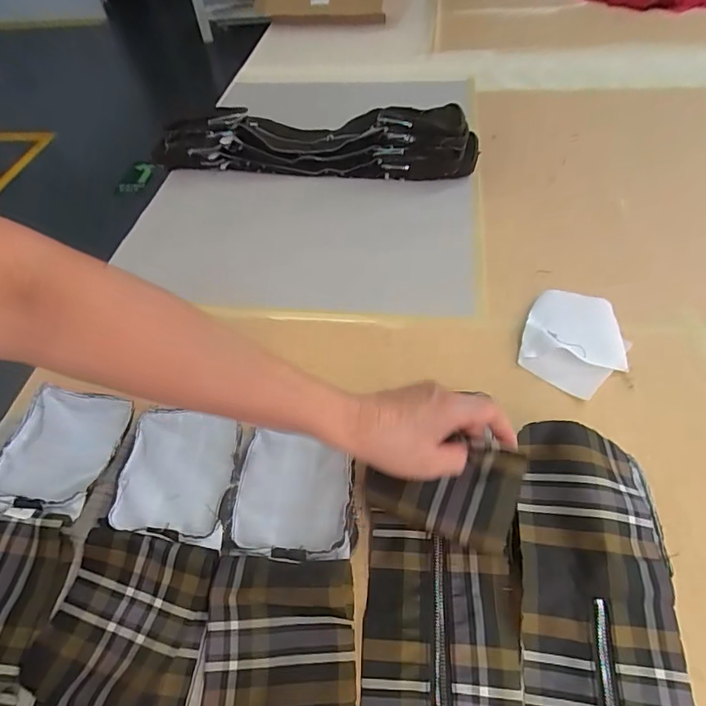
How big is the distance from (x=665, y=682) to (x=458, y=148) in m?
0.676

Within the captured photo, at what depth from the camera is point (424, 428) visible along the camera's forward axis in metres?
0.341

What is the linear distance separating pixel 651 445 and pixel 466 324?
23.2 cm

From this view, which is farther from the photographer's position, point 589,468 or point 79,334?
point 589,468

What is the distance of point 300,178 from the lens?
810 millimetres

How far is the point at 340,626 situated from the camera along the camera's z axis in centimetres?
37.5

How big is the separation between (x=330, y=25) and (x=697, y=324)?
1008mm

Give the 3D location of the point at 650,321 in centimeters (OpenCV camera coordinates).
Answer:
(36.0, -3.8, 57.5)

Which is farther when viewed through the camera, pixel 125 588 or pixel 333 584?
pixel 125 588

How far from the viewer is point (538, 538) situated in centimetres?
39.9

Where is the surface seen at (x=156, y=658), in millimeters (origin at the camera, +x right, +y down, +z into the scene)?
(-155, 240, 374)

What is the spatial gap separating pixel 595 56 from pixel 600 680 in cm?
100.5

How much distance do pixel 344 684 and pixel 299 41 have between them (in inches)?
46.54

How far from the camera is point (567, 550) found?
0.391 meters

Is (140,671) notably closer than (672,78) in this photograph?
Yes

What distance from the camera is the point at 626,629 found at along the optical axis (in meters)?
0.364

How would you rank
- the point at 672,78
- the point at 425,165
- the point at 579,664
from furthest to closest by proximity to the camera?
the point at 672,78 > the point at 425,165 > the point at 579,664

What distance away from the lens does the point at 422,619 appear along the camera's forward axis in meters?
0.385

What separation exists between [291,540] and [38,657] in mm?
217

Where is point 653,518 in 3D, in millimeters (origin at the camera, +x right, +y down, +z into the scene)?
(256, 140, 405)

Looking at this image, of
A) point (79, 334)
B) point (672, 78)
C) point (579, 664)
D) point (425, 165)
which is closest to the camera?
point (79, 334)

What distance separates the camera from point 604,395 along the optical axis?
508 millimetres

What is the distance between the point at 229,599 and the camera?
1.279 ft
